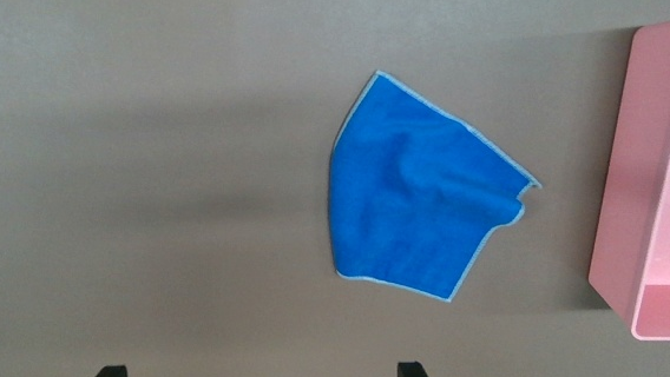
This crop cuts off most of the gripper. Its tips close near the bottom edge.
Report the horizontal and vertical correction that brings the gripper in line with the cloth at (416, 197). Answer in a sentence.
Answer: You'd go 15.5 cm to the right and 2.6 cm up.
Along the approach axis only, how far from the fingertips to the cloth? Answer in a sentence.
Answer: I'd say 36.6 cm.
